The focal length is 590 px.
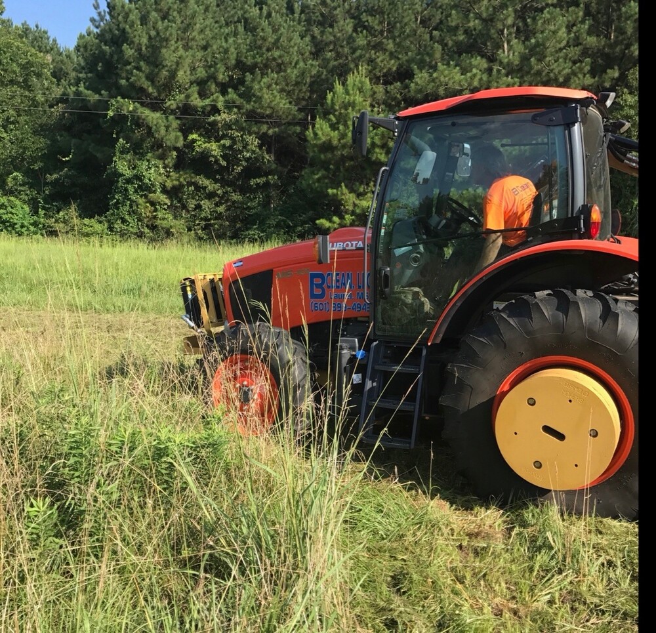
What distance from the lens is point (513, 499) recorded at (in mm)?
3162

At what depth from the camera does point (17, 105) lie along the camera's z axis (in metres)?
28.4

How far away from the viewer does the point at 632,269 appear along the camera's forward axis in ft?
10.4

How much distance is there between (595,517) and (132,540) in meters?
2.21

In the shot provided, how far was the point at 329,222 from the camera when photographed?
21.0 meters

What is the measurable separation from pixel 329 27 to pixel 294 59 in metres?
2.87

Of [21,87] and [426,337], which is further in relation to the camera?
[21,87]

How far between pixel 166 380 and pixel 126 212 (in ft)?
71.4

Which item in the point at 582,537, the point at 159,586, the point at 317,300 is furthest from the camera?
the point at 317,300

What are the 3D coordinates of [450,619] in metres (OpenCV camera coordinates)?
(0.48, 1.18, 2.32)

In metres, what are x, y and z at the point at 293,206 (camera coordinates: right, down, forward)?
(-1.41, -4.52, 24.33)

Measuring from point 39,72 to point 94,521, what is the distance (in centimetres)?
3284

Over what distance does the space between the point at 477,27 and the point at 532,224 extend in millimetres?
17993

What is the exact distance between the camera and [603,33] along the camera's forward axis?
17250mm

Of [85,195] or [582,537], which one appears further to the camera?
[85,195]

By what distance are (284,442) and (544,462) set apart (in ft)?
4.31

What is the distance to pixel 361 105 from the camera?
2025 cm

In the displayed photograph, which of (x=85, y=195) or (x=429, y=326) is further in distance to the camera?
(x=85, y=195)

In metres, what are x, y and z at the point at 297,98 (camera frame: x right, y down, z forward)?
(-1.25, -8.93, 24.30)

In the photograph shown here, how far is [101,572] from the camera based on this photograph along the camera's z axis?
2.16m

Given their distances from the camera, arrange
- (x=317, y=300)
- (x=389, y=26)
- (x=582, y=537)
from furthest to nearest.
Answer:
1. (x=389, y=26)
2. (x=317, y=300)
3. (x=582, y=537)

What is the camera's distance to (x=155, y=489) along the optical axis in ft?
8.53

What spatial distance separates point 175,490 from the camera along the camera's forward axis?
2.58 meters
